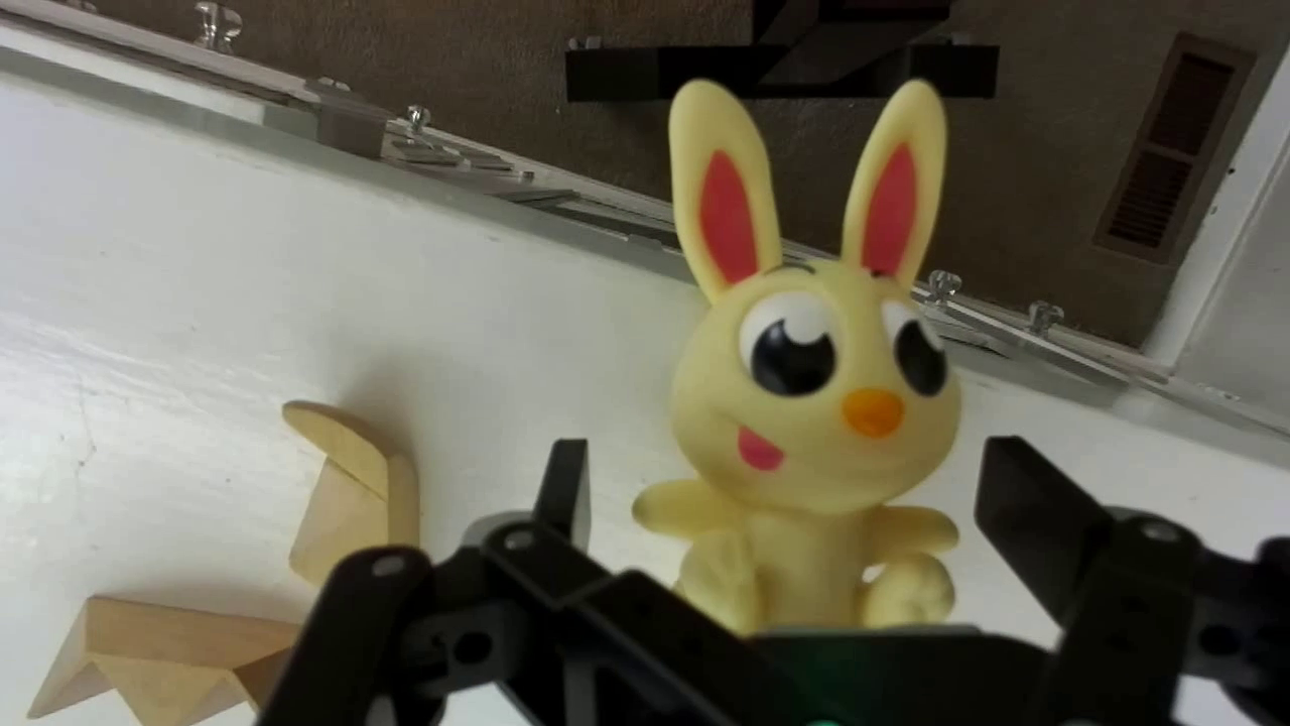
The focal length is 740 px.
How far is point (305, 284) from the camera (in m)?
0.169
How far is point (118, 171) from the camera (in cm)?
16.3
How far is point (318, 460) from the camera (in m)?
0.181
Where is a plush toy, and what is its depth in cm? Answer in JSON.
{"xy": [815, 424], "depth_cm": 12.5}
